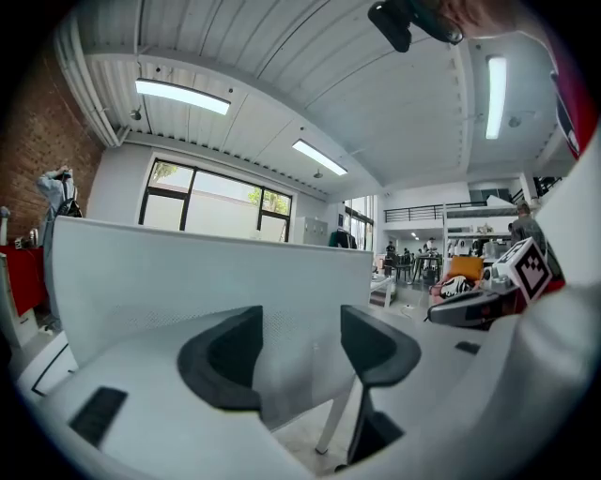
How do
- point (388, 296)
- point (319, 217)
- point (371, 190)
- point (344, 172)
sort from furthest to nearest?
1. point (319, 217)
2. point (371, 190)
3. point (344, 172)
4. point (388, 296)

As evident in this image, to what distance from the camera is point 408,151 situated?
1992 mm

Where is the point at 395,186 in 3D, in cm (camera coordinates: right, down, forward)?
(228.9, -128.0, 296.7)

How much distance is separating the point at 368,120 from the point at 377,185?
1.82 metres

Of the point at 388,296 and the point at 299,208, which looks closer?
the point at 388,296

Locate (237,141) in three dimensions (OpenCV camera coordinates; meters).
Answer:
(-1.182, -1.789, 2.162)

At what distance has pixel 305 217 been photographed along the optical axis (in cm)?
342.1

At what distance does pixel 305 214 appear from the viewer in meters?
4.06

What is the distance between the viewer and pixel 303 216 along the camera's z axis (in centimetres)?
401.9

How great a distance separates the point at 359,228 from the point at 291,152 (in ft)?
12.27

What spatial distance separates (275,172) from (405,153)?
9.423 ft

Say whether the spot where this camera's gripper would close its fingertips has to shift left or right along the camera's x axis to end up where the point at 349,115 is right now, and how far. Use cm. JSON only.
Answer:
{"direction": "right", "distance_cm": 65.8}

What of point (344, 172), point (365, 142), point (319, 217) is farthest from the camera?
point (319, 217)

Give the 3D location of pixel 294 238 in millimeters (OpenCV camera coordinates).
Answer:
(-188, 4, 3613)

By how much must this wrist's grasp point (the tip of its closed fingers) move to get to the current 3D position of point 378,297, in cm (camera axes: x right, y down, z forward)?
(147.1, 108.7, 229.6)

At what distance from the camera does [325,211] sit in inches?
180.63

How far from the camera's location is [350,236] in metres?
4.77

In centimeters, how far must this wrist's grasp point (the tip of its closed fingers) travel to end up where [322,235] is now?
377.0

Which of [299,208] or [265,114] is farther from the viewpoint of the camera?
[299,208]

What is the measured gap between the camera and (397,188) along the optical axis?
2950 mm

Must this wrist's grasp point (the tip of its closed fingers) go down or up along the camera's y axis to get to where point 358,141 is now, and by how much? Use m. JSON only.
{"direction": "up", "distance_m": 1.705}

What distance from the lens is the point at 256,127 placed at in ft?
6.16

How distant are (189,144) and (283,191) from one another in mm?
2483

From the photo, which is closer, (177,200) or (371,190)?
(177,200)

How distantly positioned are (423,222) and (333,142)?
4.49 m

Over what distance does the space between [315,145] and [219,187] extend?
7.269ft

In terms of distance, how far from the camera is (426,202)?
394.5 cm
